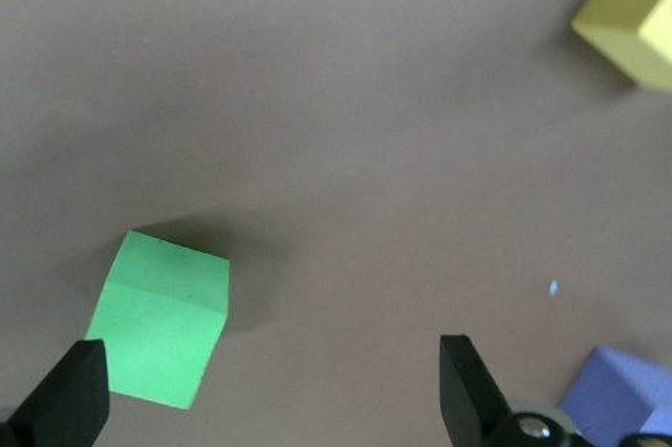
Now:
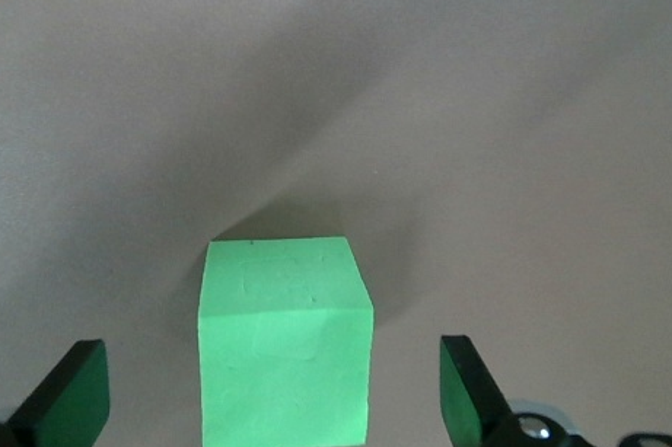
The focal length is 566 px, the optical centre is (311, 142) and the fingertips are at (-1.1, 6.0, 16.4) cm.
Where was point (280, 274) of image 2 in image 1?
[172, 271]
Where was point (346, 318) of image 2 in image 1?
[206, 316]
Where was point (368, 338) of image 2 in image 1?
[216, 335]
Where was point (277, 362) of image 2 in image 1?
[148, 330]
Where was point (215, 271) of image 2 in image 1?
[127, 252]
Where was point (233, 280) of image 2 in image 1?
[138, 263]
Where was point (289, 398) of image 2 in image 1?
[146, 358]
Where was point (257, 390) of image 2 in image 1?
[126, 345]
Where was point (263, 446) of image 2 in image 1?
[115, 385]
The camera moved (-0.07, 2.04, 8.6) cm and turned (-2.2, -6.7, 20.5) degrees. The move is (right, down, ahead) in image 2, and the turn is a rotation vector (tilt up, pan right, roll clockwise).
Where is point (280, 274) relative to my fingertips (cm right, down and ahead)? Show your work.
In image 1: (172, 271)
Lens distortion: small
With the camera's turn undone = (172, 271) rotated by (2.2, 6.7, -20.5) degrees = (288, 275)
Disparity in x = 288 - 280 = 8 px, too small to triangulate
Estimated depth ≈ 21.8 cm
Right of the camera = (x - centre x) × depth / focal length = (280 - 311) × 21.8 / 566 = -1.2 cm
Down from the camera = (y - centre y) × depth / focal length = (274 - 142) × 21.8 / 566 = 5.1 cm
From the fingertips = (right, down, depth) - fingertips = (-1.2, 5.1, 21.8) - (-1.1, 6.0, 16.4) = (-0.1, -0.9, 5.4) cm
Between the fingers? no
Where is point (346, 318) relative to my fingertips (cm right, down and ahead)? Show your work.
In image 1: (206, 316)
Lens distortion: small
With the camera's turn undone = (206, 316) rotated by (2.2, 6.7, -20.5) degrees = (335, 305)
Disparity in y = 305 - 318 = -13 px
Pixels from centre = 305 - 142 = 163 px
Depth = (focal length × move down - pixels from centre × move ahead) / disparity = (566 × 2.04 - 163 × 8.6) / (-13) = (1154.64 - 1401.8) / (-13) = -247.16 / (-13) = 19.0 cm
Right of the camera = (x - centre x) × depth / focal length = (346 - 311) × 19.0 / 566 = 1.2 cm
Down from the camera = (y - centre y) × depth / focal length = (318 - 142) × 19.0 / 566 = 5.9 cm
From the fingertips = (right, down, depth) - fingertips = (1.2, 5.9, 19.0) - (-1.1, 6.0, 16.4) = (2.3, -0.1, 2.6) cm
Between the fingers? no
